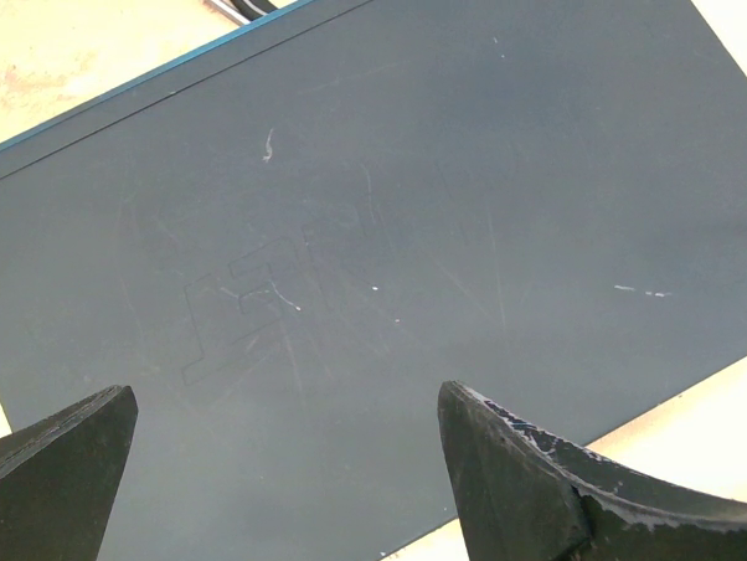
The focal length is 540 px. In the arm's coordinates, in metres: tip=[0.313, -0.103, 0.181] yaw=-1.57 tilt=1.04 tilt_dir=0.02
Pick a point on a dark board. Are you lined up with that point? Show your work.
Dark board: pixel (483, 192)
Spot straight below the gripper: (304, 404)
Error right in the image ≈ 0.095 m
Error up in the image ≈ 0.112 m
Image right, in the arm's axes = (cos(yaw), sin(yaw)) = (cos(-1.57), sin(-1.57)) = (0.001, -1.000)
Image up, in the arm's axes = (-sin(yaw), cos(yaw)) = (1.000, 0.001)
Move = error right · image right + error up · image up = 0.095 · (0.001, -1.000) + 0.112 · (1.000, 0.001) = (0.112, -0.095) m
New position = tip + move = (0.313, -0.103) + (0.112, -0.095) = (0.425, -0.198) m
Length of the move = √(0.112² + (-0.095)²) = 0.147 m
Lined up (within 0.02 m)? 0.147 ≥ 0.02, so no
